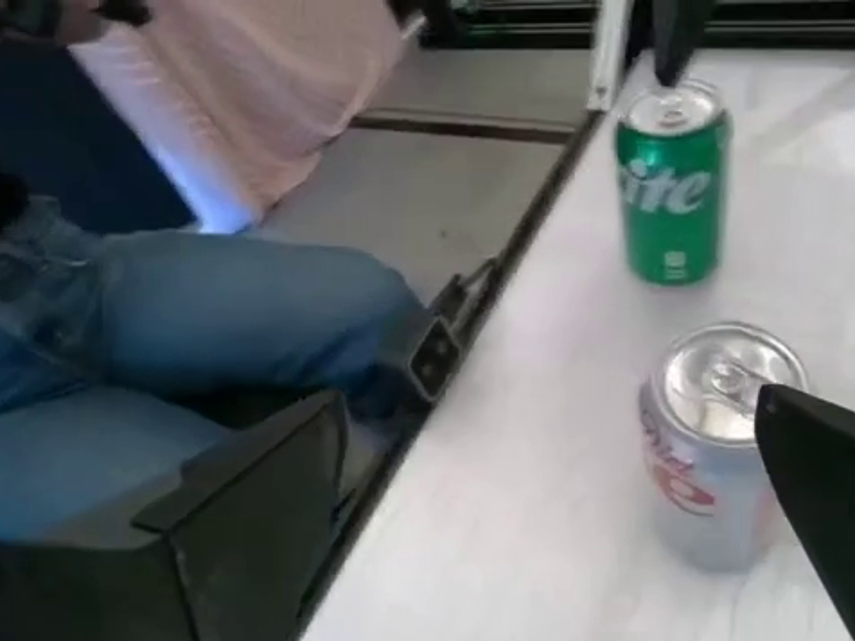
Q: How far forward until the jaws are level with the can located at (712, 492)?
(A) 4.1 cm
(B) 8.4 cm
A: B
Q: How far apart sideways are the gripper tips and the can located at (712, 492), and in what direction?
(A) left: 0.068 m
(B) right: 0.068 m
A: B
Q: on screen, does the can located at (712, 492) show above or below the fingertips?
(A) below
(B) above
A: A
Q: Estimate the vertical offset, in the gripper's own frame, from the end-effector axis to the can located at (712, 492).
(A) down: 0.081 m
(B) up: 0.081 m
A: A
